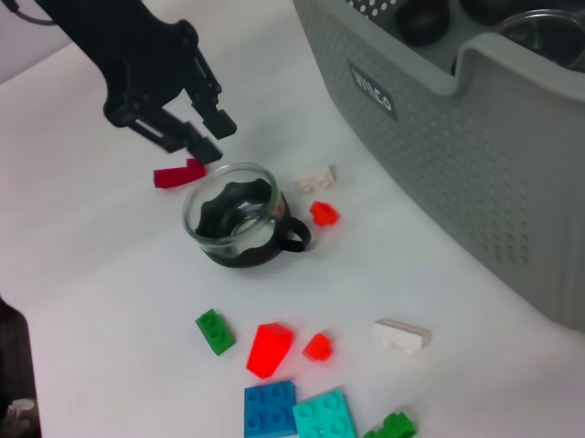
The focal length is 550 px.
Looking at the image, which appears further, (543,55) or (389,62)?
(543,55)

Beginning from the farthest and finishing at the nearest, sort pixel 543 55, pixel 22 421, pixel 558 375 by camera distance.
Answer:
pixel 22 421 > pixel 543 55 > pixel 558 375

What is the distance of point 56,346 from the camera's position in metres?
0.45

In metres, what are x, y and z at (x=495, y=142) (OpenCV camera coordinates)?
(0.085, -0.034, 0.239)

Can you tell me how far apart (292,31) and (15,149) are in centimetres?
34.8

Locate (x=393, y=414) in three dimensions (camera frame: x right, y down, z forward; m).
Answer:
(0.054, 0.109, 0.315)

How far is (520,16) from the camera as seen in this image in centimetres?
41.6

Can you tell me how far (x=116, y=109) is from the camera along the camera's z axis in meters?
0.34

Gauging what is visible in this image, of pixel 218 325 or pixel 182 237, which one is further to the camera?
pixel 182 237

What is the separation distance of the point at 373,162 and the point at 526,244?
188 mm

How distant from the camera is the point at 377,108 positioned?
35.2 centimetres

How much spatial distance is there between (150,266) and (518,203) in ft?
1.02

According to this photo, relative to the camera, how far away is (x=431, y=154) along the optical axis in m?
0.31

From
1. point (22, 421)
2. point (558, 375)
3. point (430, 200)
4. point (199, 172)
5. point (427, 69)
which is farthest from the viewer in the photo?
point (22, 421)

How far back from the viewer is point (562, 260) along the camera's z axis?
0.26 metres

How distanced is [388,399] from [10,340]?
1.54m

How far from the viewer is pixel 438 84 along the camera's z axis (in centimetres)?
24.4

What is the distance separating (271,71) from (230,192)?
189 mm

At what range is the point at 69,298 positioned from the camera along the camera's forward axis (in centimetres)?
47.5

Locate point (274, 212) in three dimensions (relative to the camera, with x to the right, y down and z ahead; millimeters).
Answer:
(-17, -7, 391)

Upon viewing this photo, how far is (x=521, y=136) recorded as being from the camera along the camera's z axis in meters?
0.22

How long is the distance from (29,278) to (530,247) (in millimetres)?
430

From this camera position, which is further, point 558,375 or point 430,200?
point 430,200
